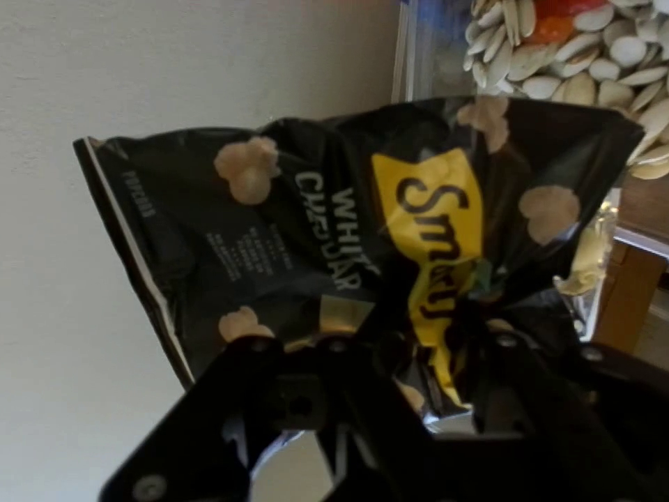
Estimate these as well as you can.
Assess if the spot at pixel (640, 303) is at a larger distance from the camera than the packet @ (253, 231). Yes.
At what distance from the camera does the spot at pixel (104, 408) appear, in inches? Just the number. 36.0
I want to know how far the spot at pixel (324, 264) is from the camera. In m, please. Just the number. 0.137
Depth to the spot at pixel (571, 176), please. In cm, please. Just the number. 12.7
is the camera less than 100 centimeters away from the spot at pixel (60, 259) Yes.
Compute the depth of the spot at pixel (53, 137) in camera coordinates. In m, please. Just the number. 0.558
